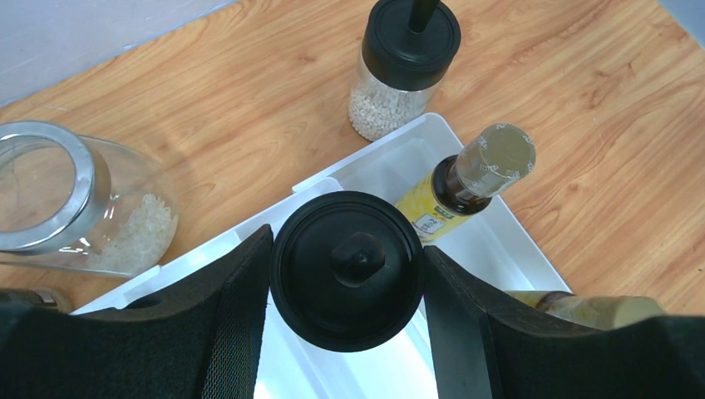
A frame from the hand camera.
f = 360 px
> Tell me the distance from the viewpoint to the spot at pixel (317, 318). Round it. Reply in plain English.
Measured from the camera, the spot at pixel (317, 318) is 0.13 metres away.
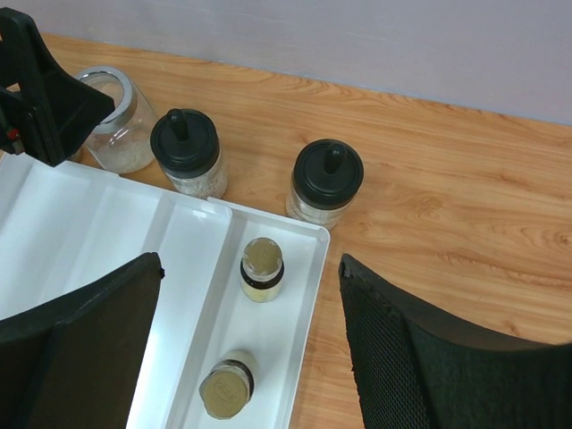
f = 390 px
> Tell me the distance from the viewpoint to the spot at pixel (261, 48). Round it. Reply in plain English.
Measured from the camera, the spot at pixel (261, 48) is 0.47 metres away.
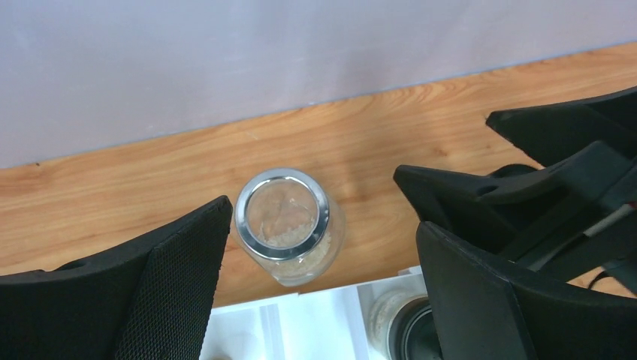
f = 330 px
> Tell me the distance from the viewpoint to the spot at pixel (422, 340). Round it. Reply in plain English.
Measured from the camera, the spot at pixel (422, 340) is 0.20 metres away.
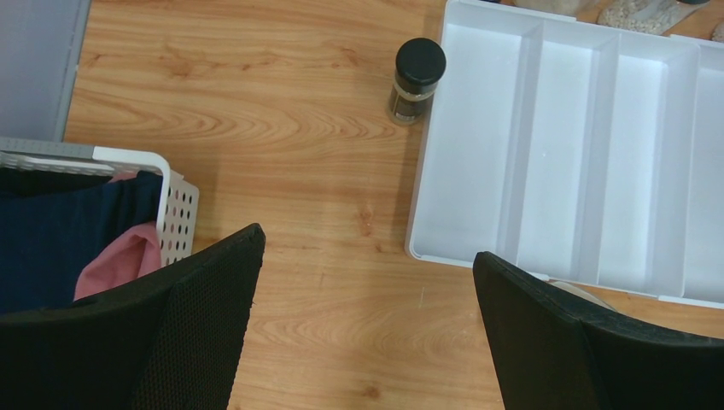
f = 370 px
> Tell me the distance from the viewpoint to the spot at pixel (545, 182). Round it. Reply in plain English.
Measured from the camera, the spot at pixel (545, 182) is 0.39 metres away.
